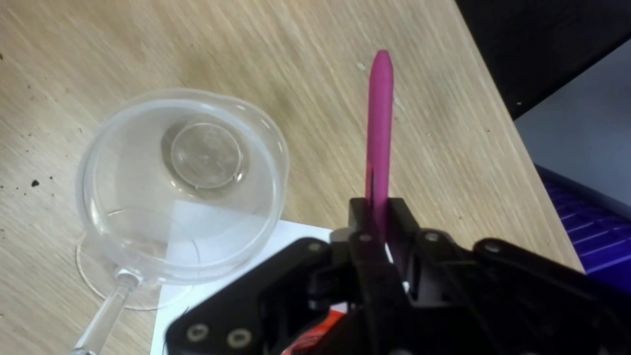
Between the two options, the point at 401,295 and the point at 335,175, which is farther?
the point at 335,175

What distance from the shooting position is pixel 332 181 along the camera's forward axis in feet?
0.829

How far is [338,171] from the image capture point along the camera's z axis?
25.0 centimetres

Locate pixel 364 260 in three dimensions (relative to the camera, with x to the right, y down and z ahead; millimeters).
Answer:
(14, 24, 108)

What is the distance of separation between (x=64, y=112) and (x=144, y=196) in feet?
0.225

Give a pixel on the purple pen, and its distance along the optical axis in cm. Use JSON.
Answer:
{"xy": [380, 108], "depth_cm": 14.9}

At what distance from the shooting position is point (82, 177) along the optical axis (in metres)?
0.171

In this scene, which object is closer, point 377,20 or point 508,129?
point 377,20

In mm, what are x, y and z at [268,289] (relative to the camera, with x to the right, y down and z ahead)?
(-13, 30, 98)

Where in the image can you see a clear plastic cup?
(183, 147)

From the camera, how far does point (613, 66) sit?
992 millimetres

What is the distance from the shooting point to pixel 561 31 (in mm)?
1041

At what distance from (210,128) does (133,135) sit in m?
0.049

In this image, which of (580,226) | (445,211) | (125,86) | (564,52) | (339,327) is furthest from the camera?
(564,52)

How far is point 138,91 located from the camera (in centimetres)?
21.6

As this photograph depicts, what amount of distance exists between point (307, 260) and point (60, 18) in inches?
7.73

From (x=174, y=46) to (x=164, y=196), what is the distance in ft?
0.304

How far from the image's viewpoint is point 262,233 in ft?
0.618

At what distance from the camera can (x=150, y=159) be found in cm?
22.5
